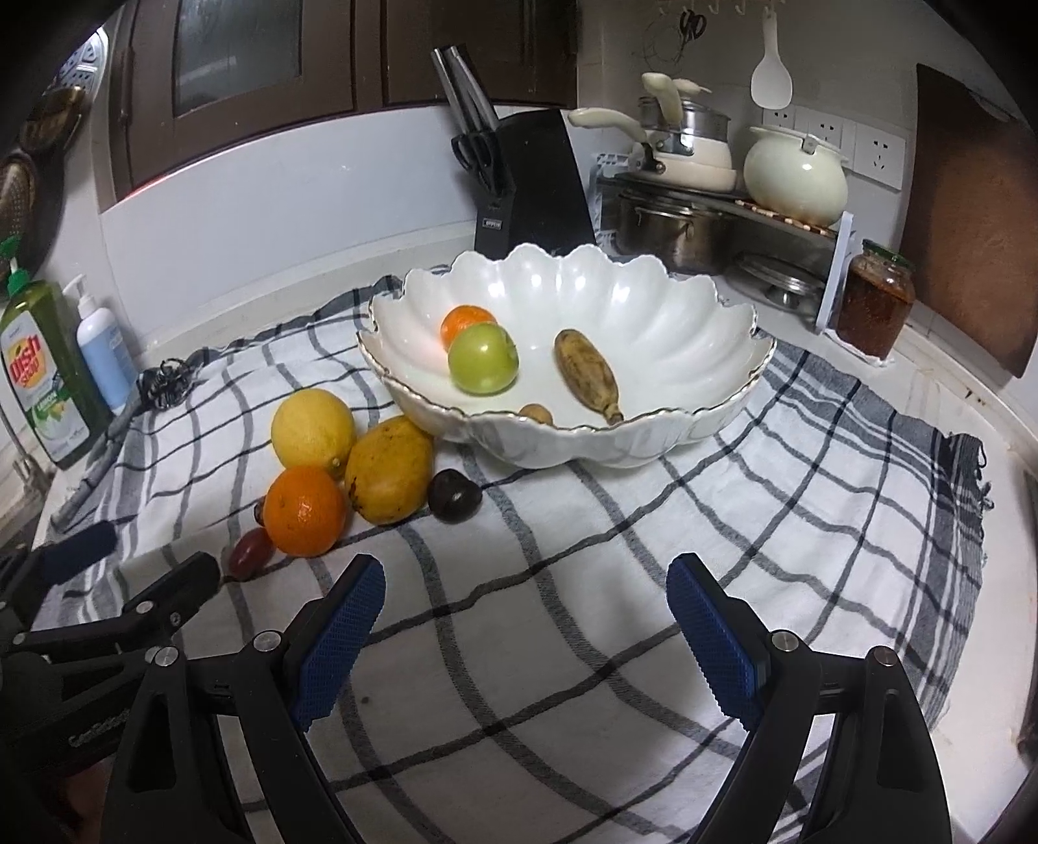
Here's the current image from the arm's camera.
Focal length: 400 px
<question>If this photo were mirrored horizontally, which would appear on the right, the red grape at pixel (250, 552) or the brown banana?</question>
<answer>The red grape.</answer>
<question>Does the red grape at pixel (250, 552) fall short of being as close to the camera as the green apple?</question>
<answer>No.</answer>
<question>Which vertical edge of the picture, left or right, is nearest to the lemon?</question>
<answer>Left.</answer>
<question>To centre the white scalloped bowl at pixel (682, 325) in a zoomed-in view, which direction should the view window pan, right or left?</question>
<answer>Right.</answer>
<question>Sweeping your eyes across this photo in one direction, from which side, left or right, should you start so that the lemon is seen before the brown banana?</question>
<answer>Left.</answer>
<question>If a pointer landed on the red grape at pixel (250, 552) when it was meant for the black knife block at pixel (532, 189), which direction would correct it, left or right?</question>
<answer>Right.</answer>
